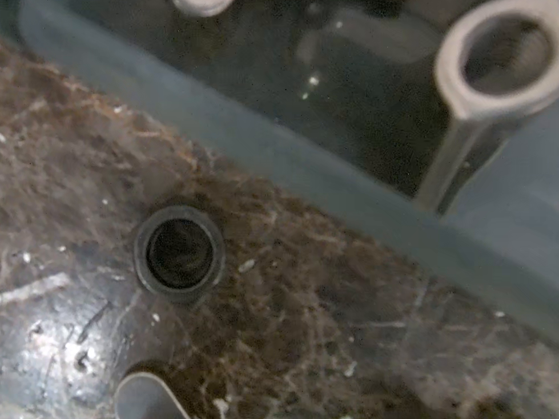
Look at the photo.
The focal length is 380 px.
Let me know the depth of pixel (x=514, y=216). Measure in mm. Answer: Somewhere near 104 mm.
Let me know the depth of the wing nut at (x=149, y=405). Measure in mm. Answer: Somewhere near 90 mm.
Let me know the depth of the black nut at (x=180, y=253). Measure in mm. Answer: Somewhere near 91 mm.
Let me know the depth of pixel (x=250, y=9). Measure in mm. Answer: Somewhere near 89 mm.
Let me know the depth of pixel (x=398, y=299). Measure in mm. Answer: Somewhere near 103 mm.
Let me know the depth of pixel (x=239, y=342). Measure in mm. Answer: Somewhere near 97 mm.
